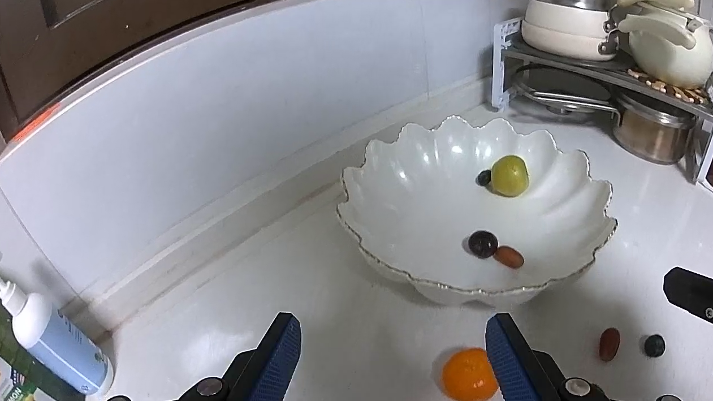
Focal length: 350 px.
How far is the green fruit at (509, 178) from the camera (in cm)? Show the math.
Physical size ~ 4.9 cm
Opposite edges: (509, 155), (509, 197)
Size in pixels = 197 - 155 = 42 px
Depth = focal length * physical size / size in pixels = 350 * 4.9 / 42 = 40.8 cm
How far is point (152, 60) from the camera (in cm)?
24.9
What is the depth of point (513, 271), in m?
0.322
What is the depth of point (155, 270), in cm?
33.7
